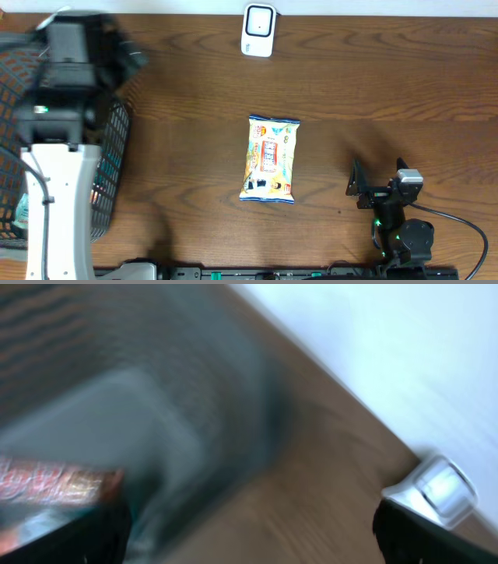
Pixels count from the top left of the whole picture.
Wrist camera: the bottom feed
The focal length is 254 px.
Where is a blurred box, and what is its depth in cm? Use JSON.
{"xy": [437, 488], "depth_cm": 45.8}
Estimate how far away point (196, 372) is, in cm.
49.1
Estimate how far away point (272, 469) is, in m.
0.470
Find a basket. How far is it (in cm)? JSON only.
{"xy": [148, 417], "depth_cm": 43.3}
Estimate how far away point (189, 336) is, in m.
0.514
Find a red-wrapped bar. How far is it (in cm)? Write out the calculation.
Position in the image: (54, 482)
Opposite edges: (57, 504), (61, 463)
Span in pixels = √((61 - 57)² + (504 - 463)²) = 41 px
True span ≈ 5.7 cm
Distance from the camera = focal length · true span / span in pixels = 254 · 5.7 / 41 = 35.3 cm
